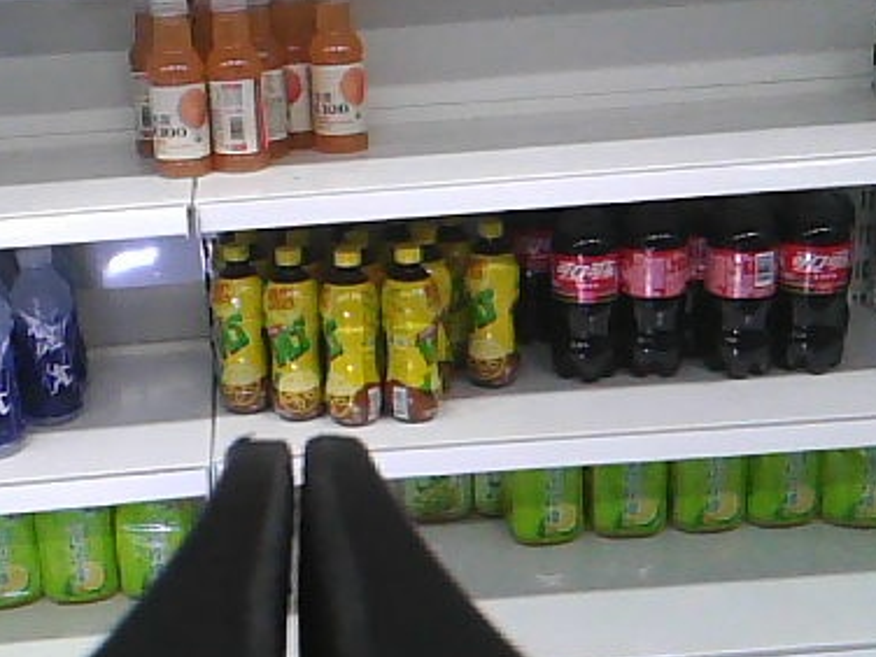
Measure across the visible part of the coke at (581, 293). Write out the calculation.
True span ≈ 6.3 cm
Opposite edges: (553, 293), (616, 293)
Span in pixels = 616 − 553 = 63 px
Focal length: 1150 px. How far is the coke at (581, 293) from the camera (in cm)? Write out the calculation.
Depth = focal length × true span / span in pixels = 1150 × 6.3 / 63 = 115.0 cm
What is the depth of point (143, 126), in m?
1.121
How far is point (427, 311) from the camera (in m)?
1.122
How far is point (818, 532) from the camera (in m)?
1.488
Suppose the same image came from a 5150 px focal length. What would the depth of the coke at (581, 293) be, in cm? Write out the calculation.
Depth = focal length × true span / span in pixels = 5150 × 6.3 / 63 = 515.0 cm
